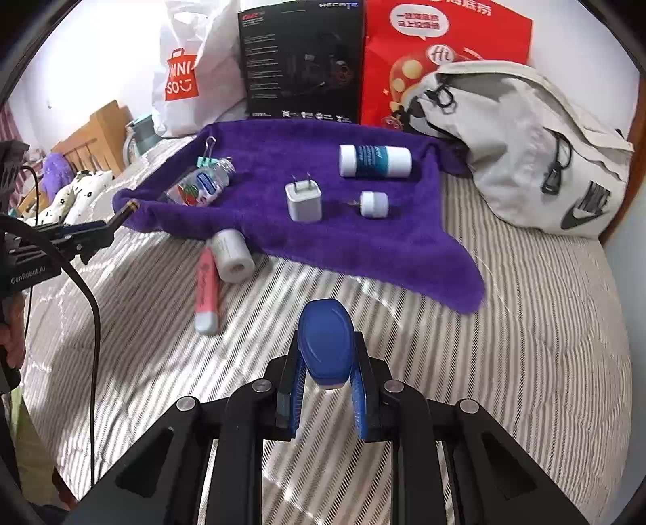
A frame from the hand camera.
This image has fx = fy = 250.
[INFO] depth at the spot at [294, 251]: 0.187 m
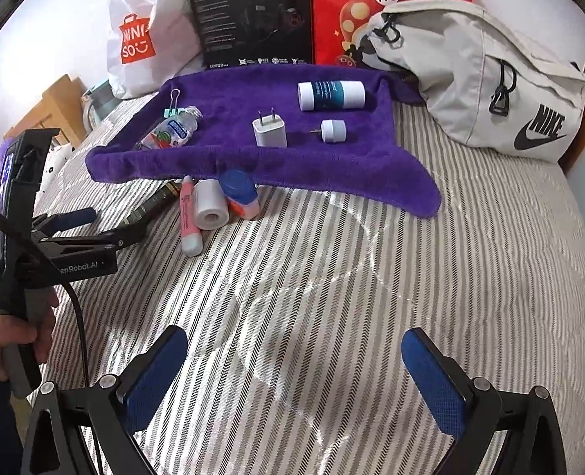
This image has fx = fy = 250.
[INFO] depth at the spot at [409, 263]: 0.172 m
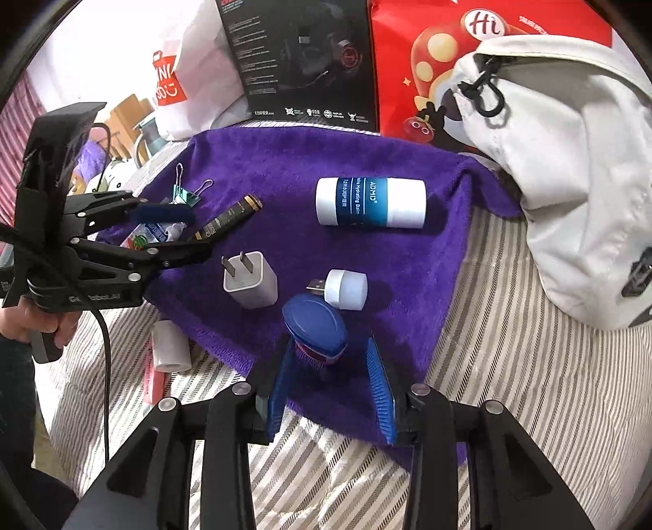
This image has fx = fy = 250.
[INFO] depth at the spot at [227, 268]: 0.145 m
